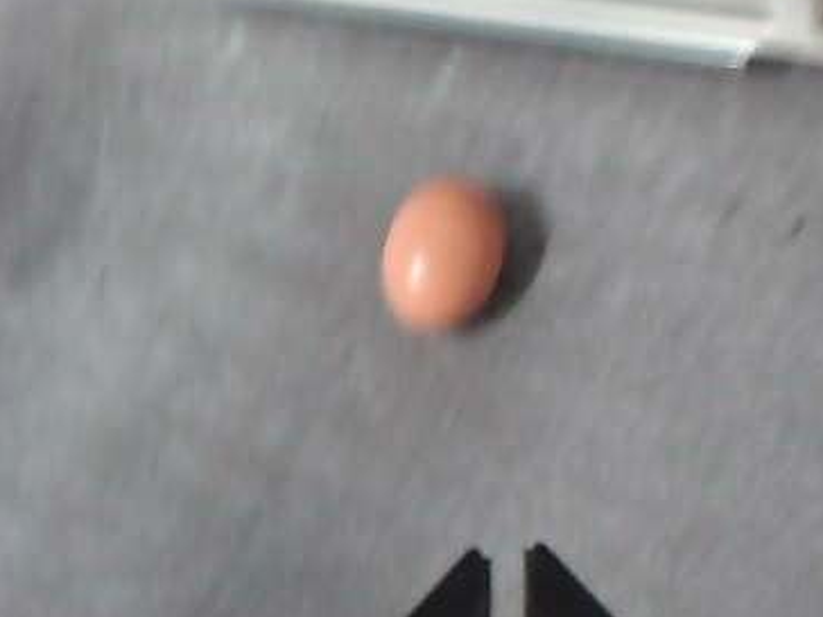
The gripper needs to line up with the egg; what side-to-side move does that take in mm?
Estimate: 21mm left.
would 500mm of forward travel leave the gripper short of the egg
No
